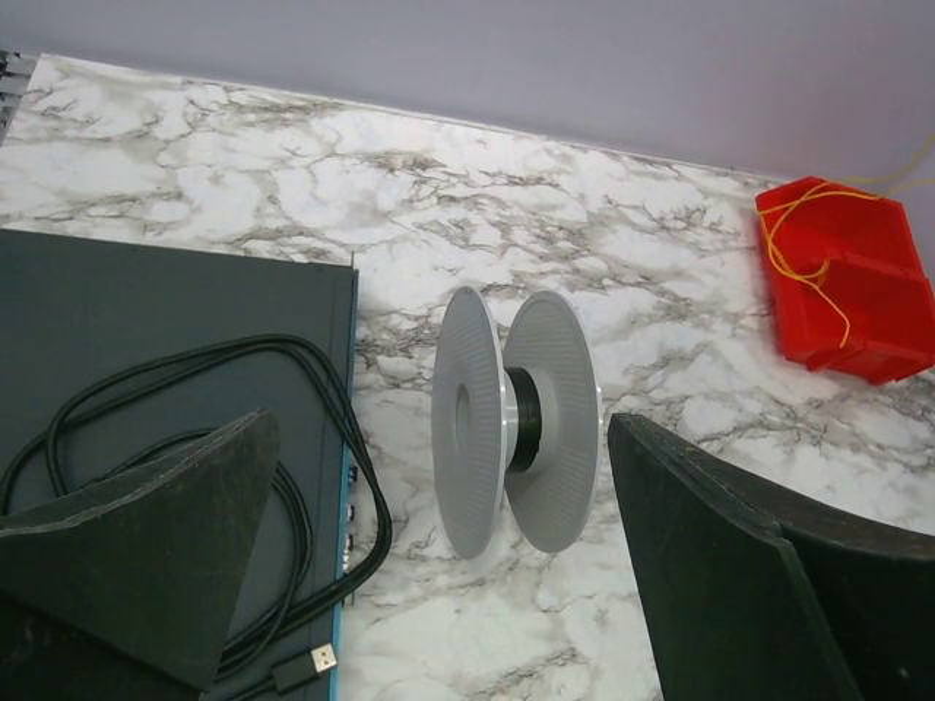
the grey perforated filament spool @ (517,424) horizontal offset from tool tip: right 39 mm
lens-to-grey perforated filament spool @ (517,424) distance: 401 mm
